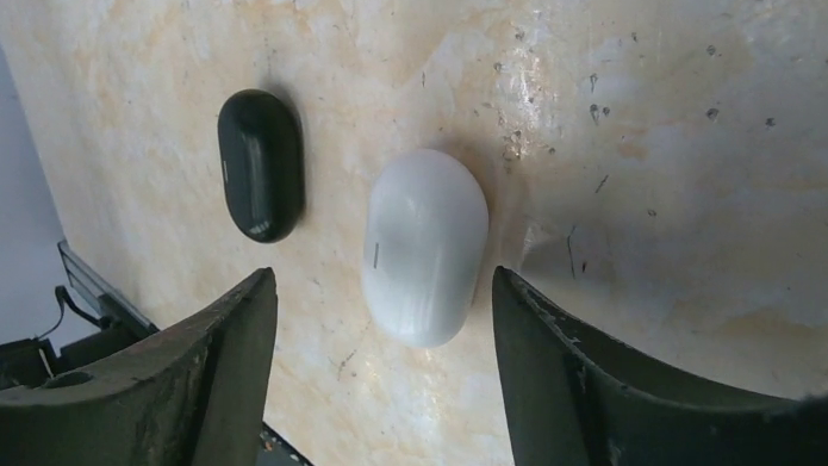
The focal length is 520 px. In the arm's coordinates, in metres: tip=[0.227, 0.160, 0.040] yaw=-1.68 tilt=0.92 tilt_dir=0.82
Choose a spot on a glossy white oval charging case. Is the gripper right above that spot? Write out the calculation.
Glossy white oval charging case: at (427, 228)
Spot straight below the gripper: (404, 270)
Offset right in the image ~ 0.007 m
Offset up in the image ~ 0.016 m
Image right, in the arm's axes = (cos(yaw), sin(yaw)) = (cos(-1.68), sin(-1.68)) = (-0.109, -0.994)
Image up, in the arm's axes = (-sin(yaw), cos(yaw)) = (0.994, -0.109)
Move = offset right * image right + offset up * image up = 0.007 * (-0.109, -0.994) + 0.016 * (0.994, -0.109) = (0.015, -0.009) m
Target = tip + move = (0.227, 0.160) + (0.015, -0.009) = (0.242, 0.151) m
Length of the move = sqrt(0.015**2 + (-0.009)**2) = 0.017 m
Lined up (within 0.02 m)? 0.017 < 0.02, so yes
